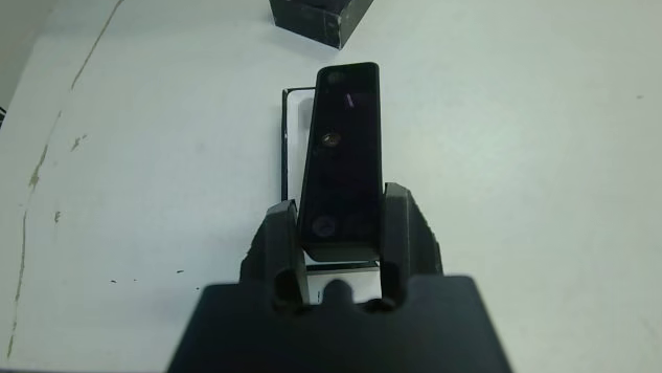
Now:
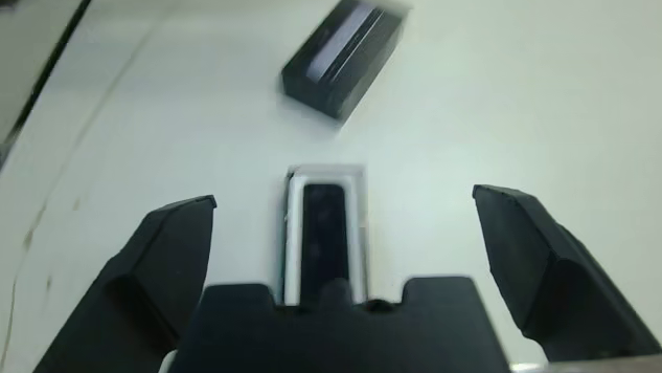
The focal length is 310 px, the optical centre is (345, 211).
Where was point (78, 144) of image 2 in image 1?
[76, 86]
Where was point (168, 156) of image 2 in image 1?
[163, 91]
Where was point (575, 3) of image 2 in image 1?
out of view
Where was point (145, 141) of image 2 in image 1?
[140, 78]
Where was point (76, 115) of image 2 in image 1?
[72, 59]
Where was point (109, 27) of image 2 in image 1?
out of view
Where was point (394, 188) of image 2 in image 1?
[399, 109]
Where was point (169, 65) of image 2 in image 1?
[159, 2]
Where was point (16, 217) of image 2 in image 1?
[21, 159]
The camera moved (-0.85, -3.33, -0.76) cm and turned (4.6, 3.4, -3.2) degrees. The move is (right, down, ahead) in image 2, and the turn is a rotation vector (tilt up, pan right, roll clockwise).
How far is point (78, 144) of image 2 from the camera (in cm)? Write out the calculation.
Same point in image 1: (76, 86)
Lens distortion: small
Corrected for the turn = (76, 86) rotated by (-4.6, -3.4, 3.2) degrees = (58, 93)
Parallax in y = 93 - 144 = -51 px
Pixels from centre = 93 - 211 = -118 px
Depth = (focal length * move down - pixels from centre * move ahead) / parallax = (310 * (-3.33) - (-118) * (-0.76)) / (-51) = (-1032.3 - 89.68) / (-51) = -1121.98 / (-51) = 22.0 cm
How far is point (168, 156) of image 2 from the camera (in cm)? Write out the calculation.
Same point in image 1: (163, 91)
Lens distortion: small
Corrected for the turn = (163, 91) rotated by (-4.6, -3.4, 3.2) degrees = (150, 105)
Parallax in y = 105 - 156 = -51 px
Pixels from centre = 105 - 211 = -106 px
Depth = (focal length * move down - pixels from centre * move ahead) / parallax = (310 * (-3.33) - (-106) * (-0.76)) / (-51) = (-1032.3 - 80.56) / (-51) = -1112.86 / (-51) = 21.8 cm
